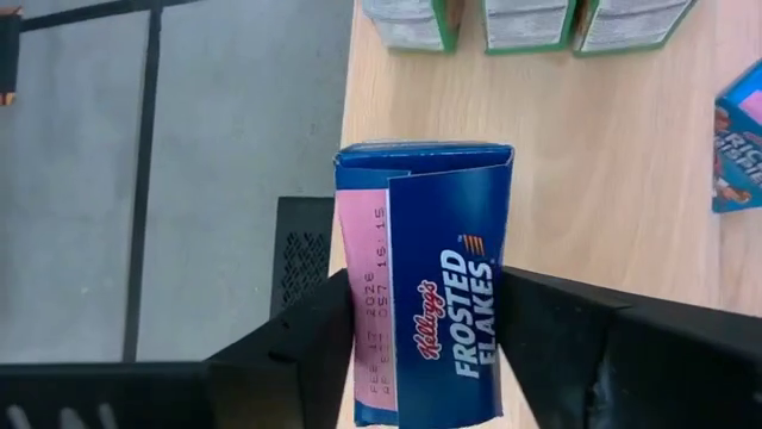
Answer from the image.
From the wrist camera view, how far is the green box at (417, 24) from the fingertips?
It's 14.4 cm.
Is the blue cereal box at (422, 190) less than 1 cm away from the gripper tips or not? Return a boolean.
false
